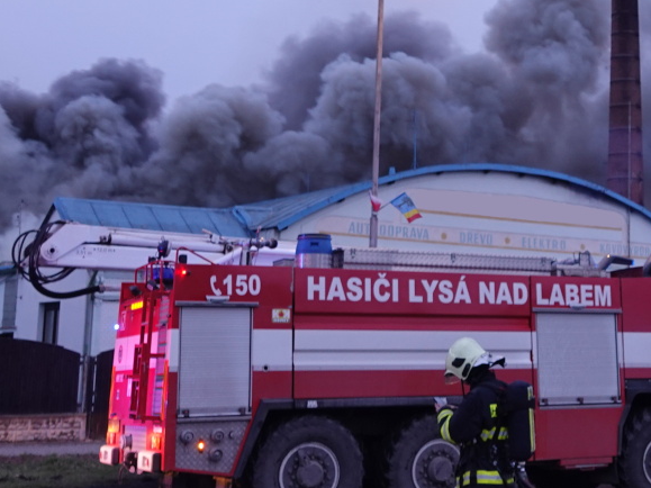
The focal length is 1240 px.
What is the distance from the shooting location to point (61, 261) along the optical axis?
13777mm

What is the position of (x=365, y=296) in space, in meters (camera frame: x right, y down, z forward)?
(0.40, 0.49, 11.86)

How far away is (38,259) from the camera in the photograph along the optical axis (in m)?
13.7

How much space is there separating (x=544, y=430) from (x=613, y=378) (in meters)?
0.97

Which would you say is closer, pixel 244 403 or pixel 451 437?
pixel 451 437

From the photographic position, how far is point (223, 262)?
12489 millimetres

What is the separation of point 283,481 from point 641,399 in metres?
3.95

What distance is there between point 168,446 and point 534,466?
4027 mm

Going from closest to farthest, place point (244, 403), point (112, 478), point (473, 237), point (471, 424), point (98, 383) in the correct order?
point (471, 424)
point (244, 403)
point (112, 478)
point (98, 383)
point (473, 237)

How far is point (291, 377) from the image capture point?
11.5 metres

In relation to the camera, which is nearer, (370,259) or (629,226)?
(370,259)

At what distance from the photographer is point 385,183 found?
31200 millimetres

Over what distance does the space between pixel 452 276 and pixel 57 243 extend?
433 cm

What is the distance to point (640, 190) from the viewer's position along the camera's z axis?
42.7 metres

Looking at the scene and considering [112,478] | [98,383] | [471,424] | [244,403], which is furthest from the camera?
[98,383]

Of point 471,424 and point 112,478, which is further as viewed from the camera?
point 112,478

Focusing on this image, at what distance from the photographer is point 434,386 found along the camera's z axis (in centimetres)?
1188

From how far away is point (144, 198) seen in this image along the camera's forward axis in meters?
62.0

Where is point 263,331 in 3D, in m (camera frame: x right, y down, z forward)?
(-0.53, 0.78, 11.55)

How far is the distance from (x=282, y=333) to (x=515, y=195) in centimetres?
2258

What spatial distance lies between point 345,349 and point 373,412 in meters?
0.68

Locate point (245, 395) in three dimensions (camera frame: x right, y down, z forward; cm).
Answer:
(-67, 133, 1137)

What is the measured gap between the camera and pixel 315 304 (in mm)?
11727
